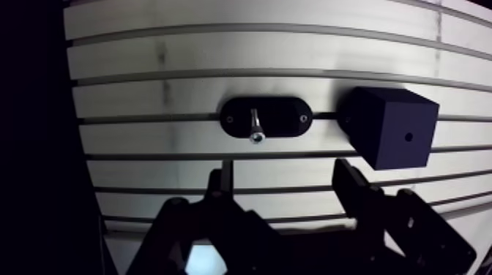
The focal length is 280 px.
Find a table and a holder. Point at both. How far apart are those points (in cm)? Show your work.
Table: pixel (184, 52), depth ≈ 29.0 cm
Holder: pixel (282, 117), depth ≈ 30.4 cm
Offset in the image plane ≈ 12.7 cm
Depth offset = 30.4 - 29.0 = 1.4 cm
Distance = sqrt(offset in the image plane^2 + depth offset^2) = sqrt(12.7^2 + 1.4^2) = 12.8 cm
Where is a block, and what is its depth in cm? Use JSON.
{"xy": [392, 132], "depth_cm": 25.1}
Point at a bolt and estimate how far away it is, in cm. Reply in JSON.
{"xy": [253, 126], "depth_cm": 27.4}
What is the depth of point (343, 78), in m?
0.302
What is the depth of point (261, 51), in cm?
29.1
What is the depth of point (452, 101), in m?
0.308
